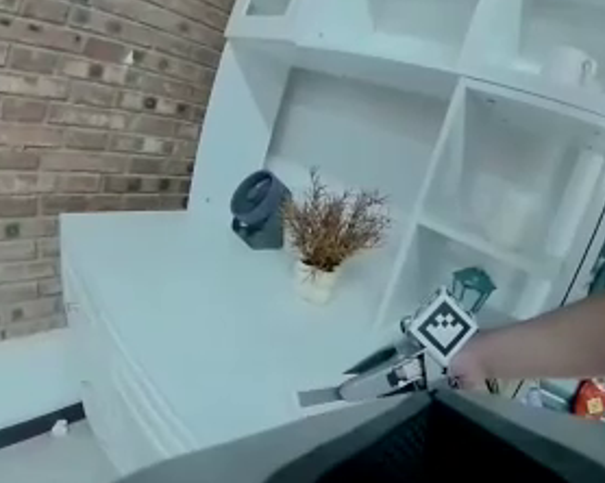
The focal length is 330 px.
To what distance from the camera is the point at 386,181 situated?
35.01 inches

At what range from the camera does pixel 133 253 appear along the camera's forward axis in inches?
28.88

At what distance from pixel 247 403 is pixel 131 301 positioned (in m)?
0.29

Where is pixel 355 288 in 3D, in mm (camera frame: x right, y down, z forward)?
(127, 116, 799)

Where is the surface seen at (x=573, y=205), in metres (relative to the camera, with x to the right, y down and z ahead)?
(0.555, -0.078, 0.524)

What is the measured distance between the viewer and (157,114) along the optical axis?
984mm

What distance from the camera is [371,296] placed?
0.77 metres

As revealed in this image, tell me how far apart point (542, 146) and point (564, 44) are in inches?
9.62

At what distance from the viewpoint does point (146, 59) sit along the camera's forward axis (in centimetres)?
88.4

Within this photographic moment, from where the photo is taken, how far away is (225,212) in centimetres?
111.7

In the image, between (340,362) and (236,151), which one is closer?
(340,362)

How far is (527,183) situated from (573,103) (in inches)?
11.10

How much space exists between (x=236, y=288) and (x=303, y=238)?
0.610 feet

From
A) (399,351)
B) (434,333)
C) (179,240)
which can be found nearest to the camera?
(434,333)

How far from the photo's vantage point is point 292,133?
1121 millimetres

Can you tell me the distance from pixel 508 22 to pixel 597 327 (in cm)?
57.0

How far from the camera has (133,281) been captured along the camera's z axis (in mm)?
640

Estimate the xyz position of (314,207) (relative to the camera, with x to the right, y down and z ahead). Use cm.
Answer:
(2.1, -6.3, 62.2)

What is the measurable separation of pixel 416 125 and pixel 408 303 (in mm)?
480

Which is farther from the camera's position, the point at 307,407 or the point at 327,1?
the point at 327,1

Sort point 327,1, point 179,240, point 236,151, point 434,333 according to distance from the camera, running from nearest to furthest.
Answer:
point 434,333
point 327,1
point 179,240
point 236,151

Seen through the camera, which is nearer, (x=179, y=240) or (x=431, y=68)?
(x=431, y=68)

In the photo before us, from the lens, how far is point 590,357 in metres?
0.26
